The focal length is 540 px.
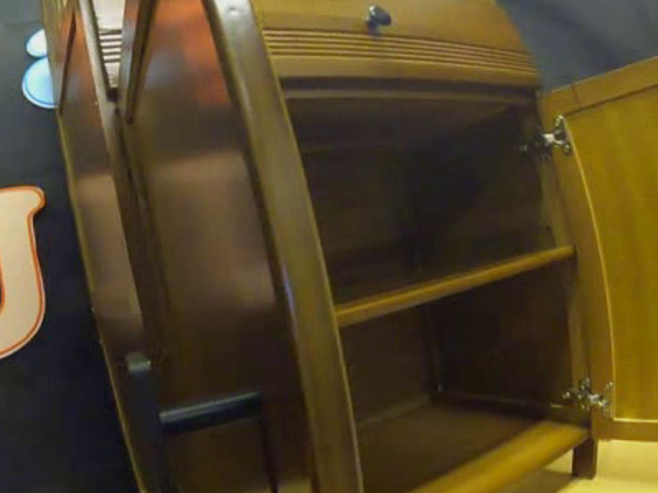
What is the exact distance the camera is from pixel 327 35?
491 mm

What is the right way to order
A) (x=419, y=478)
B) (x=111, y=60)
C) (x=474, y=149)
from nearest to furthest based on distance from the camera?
(x=111, y=60)
(x=419, y=478)
(x=474, y=149)

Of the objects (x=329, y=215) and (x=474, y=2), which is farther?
(x=329, y=215)

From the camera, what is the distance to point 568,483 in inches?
25.54

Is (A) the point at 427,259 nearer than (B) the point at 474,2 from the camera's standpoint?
No

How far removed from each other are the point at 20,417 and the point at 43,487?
0.538 feet

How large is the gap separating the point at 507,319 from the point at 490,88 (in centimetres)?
38.8

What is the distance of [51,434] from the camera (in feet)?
2.553

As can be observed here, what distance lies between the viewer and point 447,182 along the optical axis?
0.856 meters

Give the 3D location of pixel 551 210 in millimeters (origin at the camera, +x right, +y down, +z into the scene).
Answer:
(310, -59, 682)

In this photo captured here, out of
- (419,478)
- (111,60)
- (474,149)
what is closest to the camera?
(111,60)

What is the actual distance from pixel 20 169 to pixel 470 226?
0.765 m

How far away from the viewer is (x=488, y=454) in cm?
65.0

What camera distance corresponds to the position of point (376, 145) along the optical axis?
2.671 ft

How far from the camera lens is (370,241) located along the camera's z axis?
91.3 centimetres

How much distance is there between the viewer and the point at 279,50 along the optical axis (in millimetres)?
457

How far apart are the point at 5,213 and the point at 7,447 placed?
0.481 metres

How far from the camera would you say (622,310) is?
1.977 ft

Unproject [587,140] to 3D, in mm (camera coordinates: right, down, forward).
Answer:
(352, -157, 631)

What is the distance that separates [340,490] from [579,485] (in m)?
0.708

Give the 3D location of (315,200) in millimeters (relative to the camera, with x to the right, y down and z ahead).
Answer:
(-20, -86, 867)

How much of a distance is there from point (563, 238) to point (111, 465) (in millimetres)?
852

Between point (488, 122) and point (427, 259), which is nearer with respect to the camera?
point (488, 122)
